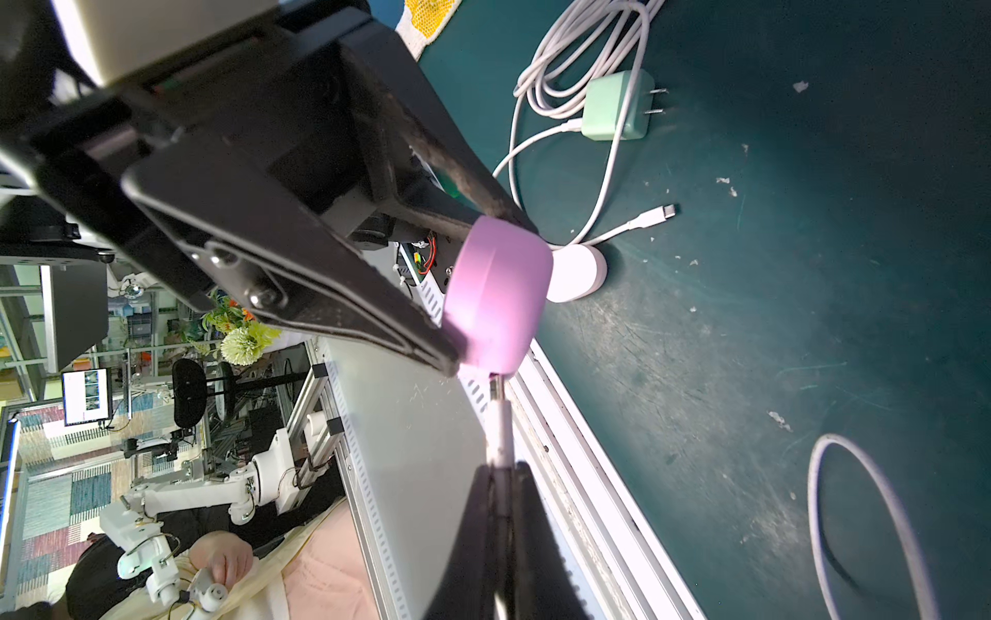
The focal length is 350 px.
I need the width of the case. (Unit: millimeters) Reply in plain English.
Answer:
The case has a width of 25mm.
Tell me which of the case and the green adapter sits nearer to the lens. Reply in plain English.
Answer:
For the case versus the green adapter, closer to the camera is the case.
